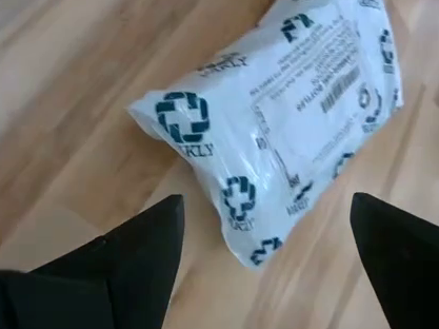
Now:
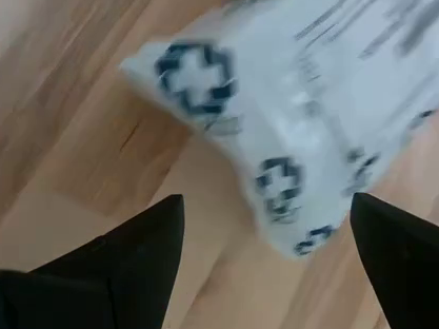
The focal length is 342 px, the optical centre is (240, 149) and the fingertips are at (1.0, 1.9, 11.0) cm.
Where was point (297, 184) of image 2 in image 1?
[252, 198]
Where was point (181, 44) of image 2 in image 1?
[174, 93]
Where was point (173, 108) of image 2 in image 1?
[166, 136]
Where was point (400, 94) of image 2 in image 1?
[326, 138]
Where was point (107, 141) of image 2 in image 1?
[106, 166]
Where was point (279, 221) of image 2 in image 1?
[239, 228]
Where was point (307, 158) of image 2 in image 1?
[258, 179]
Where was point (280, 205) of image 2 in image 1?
[240, 214]
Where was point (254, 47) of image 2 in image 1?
[223, 98]
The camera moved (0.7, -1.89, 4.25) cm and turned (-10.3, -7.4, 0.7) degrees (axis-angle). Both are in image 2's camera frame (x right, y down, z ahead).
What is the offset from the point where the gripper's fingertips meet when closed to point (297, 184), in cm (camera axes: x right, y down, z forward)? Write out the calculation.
In image 1: (252, 198)
Lens distortion: small
Corrected for the turn = (252, 198) rotated by (10.3, 7.4, -0.7) degrees = (297, 136)
Disparity in y = 136 - 184 = -48 px
Pixels from centre = 136 - 149 = -13 px
Depth = (focal length · move down - pixels from centre · move ahead) / disparity = (342 · (-1.89) - (-13) · 4.25) / (-48) = (-646.38 - (-55.25)) / (-48) = -591.13 / (-48) = 12.3 cm
Right of the camera = (x - centre x) · depth / focal length = (297 - 240) · 12.3 / 342 = 2.1 cm
Down from the camera = (y - centre y) · depth / focal length = (184 - 149) · 12.3 / 342 = 1.3 cm
Offset = (right, down, depth) - fingertips = (2.1, 1.3, 12.3) - (1.0, 1.9, 11.0) = (1.1, -0.6, 1.3) cm
Would closing now pinch that exact spot? no
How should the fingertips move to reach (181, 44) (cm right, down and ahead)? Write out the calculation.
In image 1: (174, 93)
Lens distortion: small
Corrected for the turn = (174, 93) rotated by (10.3, 7.4, -0.7) degrees = (216, 29)
Disparity in x = 216 - 181 = 35 px
Pixels from centre = 216 - 240 = -24 px
Depth = (focal length · move right - pixels from centre · move ahead) / disparity = (342 · 0.7 - (-24) · 4.25) / 35 = (239.4 - (-102)) / 35 = 341.4 / 35 = 9.8 cm
Right of the camera = (x - centre x) · depth / focal length = (181 - 240) · 9.8 / 342 = -1.7 cm
Down from the camera = (y - centre y) · depth / focal length = (44 - 149) · 9.8 / 342 = -3.0 cm
Offset = (right, down, depth) - fingertips = (-1.7, -3.0, 9.8) - (1.0, 1.9, 11.0) = (-2.7, -4.9, -1.2) cm
Would closing now pinch that exact spot? no
